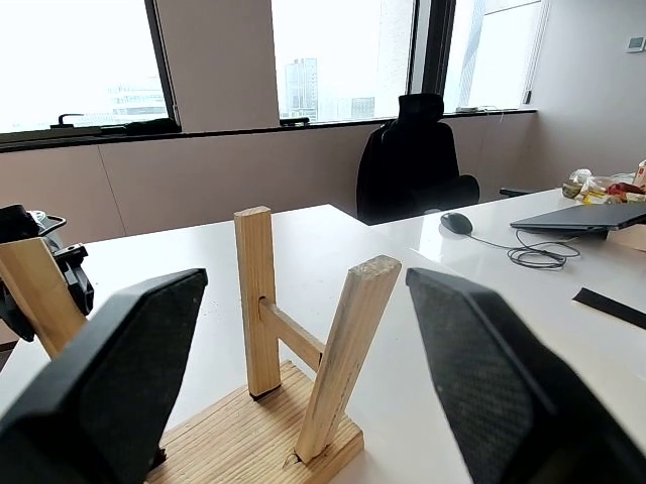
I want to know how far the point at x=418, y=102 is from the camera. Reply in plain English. Looking through the camera, the point at x=418, y=102 is about 1460 mm away.
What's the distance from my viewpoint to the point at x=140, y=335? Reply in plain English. From the lens, the point at x=140, y=335 is about 68 mm away.
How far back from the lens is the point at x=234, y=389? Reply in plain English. The estimated depth of the point at x=234, y=389 from the camera is 389 mm.
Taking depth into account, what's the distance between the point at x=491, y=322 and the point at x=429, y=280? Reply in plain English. The distance from the point at x=491, y=322 to the point at x=429, y=280 is 25 mm.
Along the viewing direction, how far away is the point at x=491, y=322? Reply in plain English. The point at x=491, y=322 sits 64 mm from the camera.
